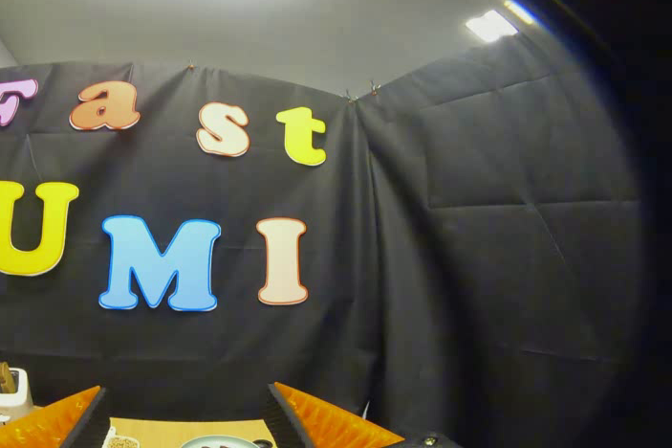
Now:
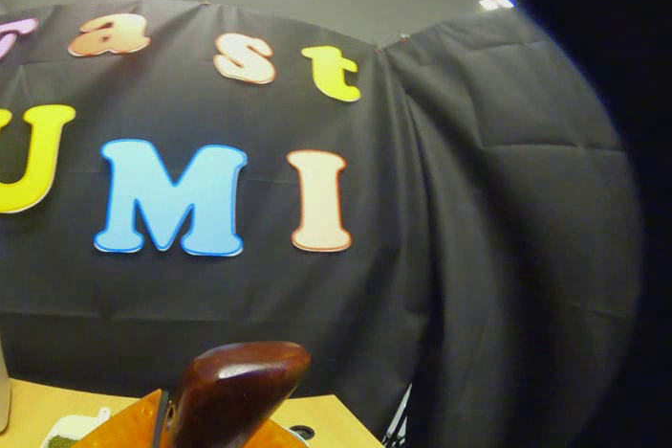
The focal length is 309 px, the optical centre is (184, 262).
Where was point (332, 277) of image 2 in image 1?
[291, 324]
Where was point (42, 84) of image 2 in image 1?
[48, 157]
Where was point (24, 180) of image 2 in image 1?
[39, 249]
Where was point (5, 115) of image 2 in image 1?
[18, 188]
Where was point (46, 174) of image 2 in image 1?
[57, 245]
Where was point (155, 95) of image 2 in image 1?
[146, 169]
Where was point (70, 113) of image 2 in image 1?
[75, 191]
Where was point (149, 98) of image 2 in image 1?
[141, 171]
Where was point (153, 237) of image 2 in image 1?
[145, 297]
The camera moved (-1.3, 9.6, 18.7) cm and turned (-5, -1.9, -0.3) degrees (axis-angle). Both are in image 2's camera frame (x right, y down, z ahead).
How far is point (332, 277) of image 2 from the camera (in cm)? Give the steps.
Same point in image 1: (291, 324)
Lens distortion: too large to triangulate
Depth by eye ≈ 71.5 cm
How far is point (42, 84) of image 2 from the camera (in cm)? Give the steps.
Same point in image 1: (48, 157)
Lens distortion: too large to triangulate
Depth by eye ≈ 61.9 cm
